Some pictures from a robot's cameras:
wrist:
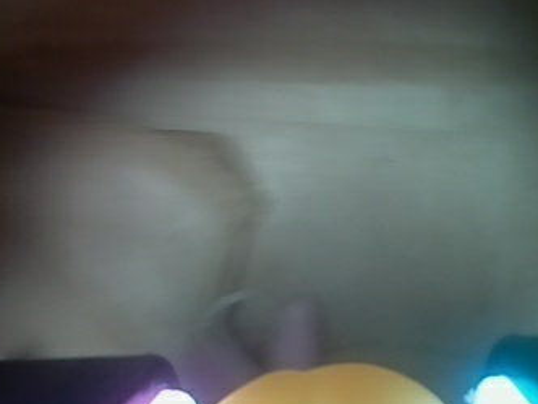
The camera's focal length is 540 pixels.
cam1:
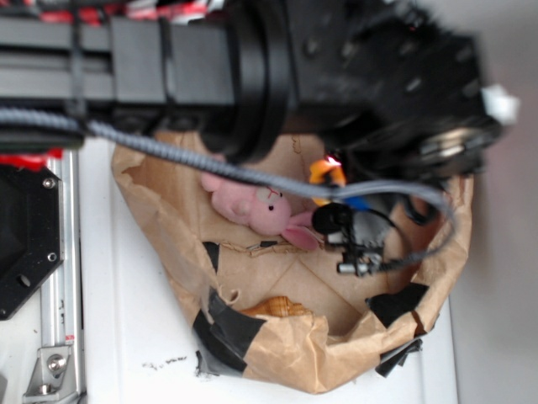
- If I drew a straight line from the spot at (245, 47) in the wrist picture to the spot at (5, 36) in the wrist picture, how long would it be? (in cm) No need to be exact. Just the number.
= 6
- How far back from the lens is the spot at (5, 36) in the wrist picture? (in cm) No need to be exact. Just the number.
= 13
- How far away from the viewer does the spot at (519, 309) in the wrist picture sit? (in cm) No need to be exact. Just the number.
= 14
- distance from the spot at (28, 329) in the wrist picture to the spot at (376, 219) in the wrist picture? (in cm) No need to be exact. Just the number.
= 10
